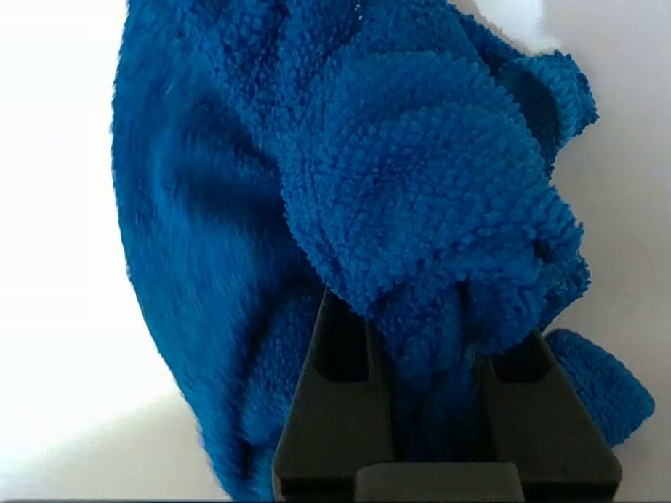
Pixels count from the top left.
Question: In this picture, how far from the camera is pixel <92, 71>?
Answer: 16.8 centimeters

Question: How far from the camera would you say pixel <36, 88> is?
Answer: 17.2 centimeters

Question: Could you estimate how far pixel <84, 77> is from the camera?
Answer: 16.9 centimeters

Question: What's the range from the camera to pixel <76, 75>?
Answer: 16.9 centimeters

